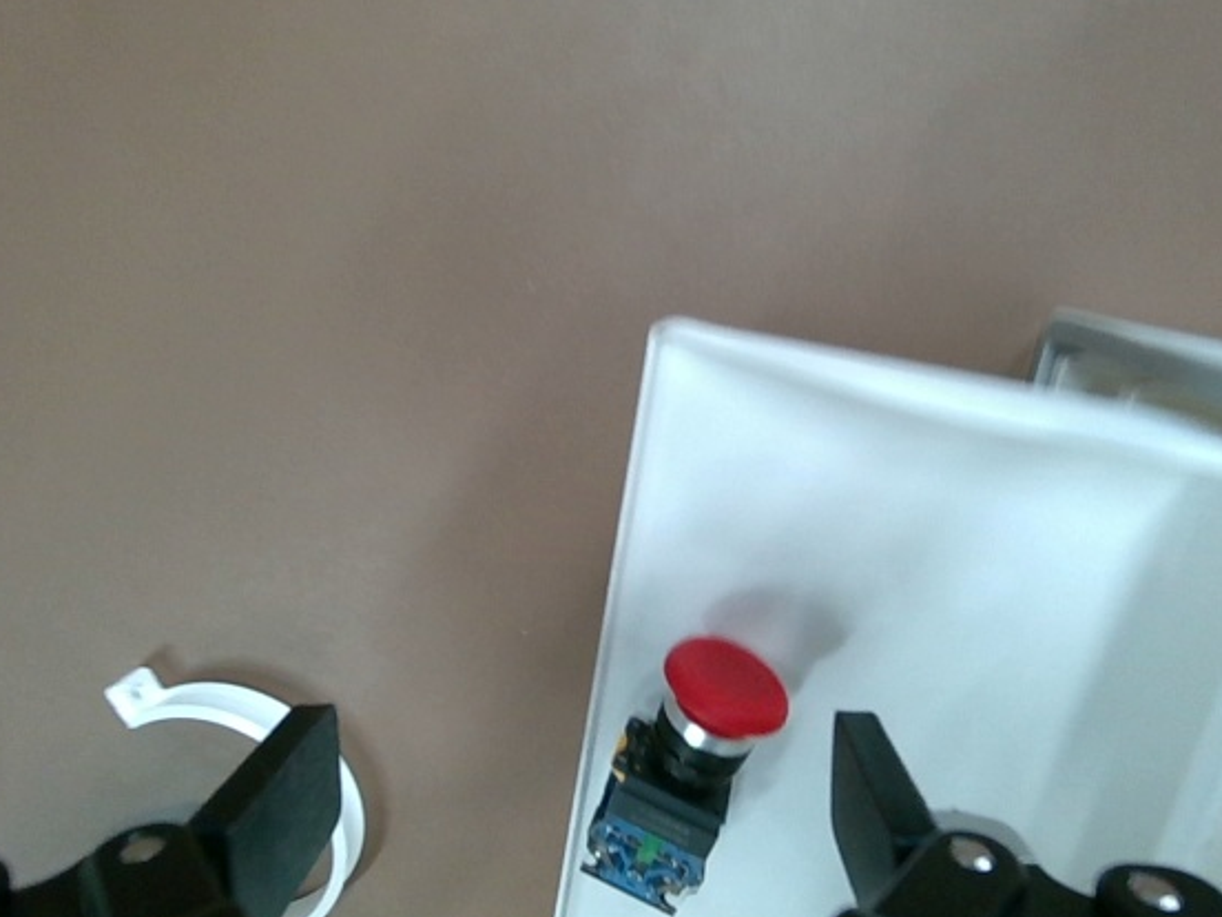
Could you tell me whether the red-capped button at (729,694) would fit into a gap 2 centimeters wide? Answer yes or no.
no

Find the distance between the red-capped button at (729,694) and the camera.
Looks like 23.4 centimeters.

